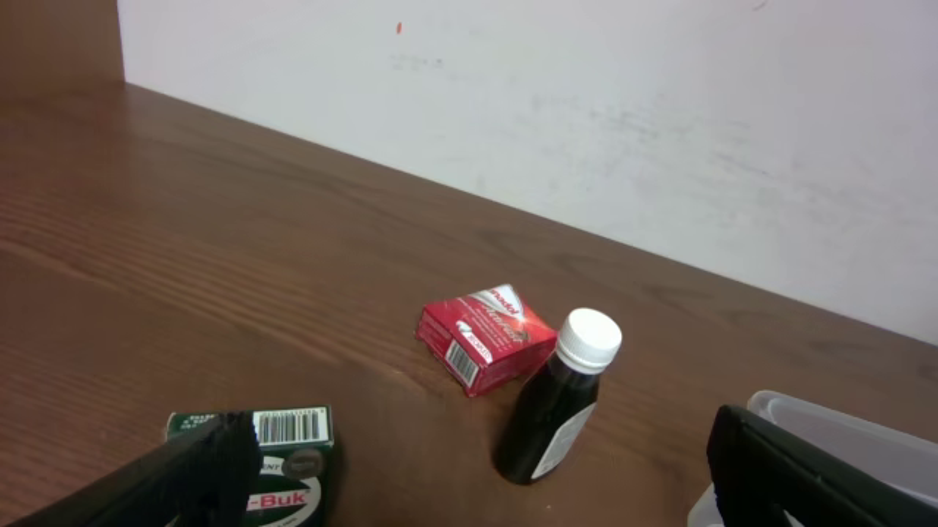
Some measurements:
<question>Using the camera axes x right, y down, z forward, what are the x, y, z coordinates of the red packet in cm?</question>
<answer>(0.8, 5.2, 33.0)</answer>
